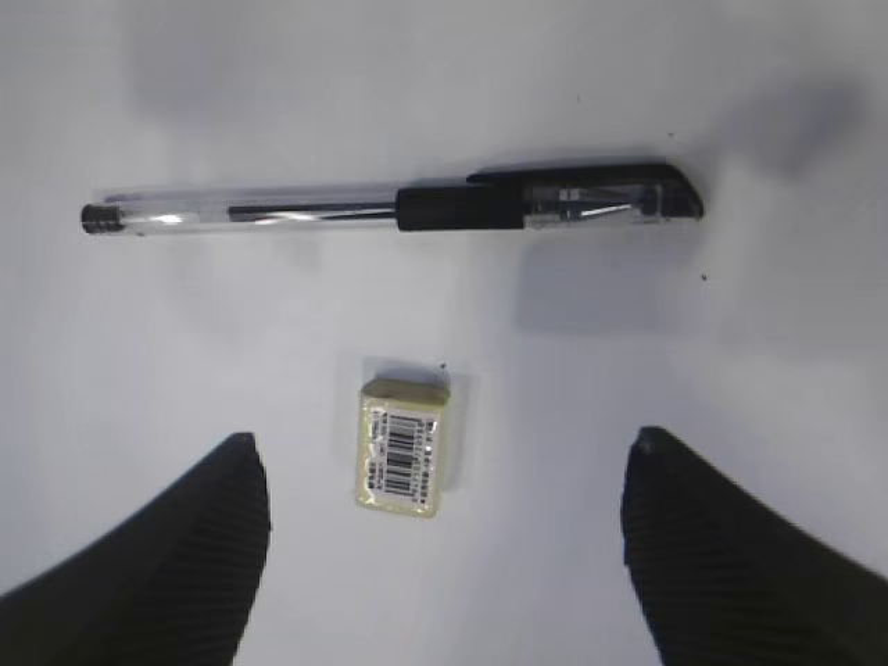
> The barcode label — how wide is it in reality? [millimeters] A rough figure will do. Just the number.
16
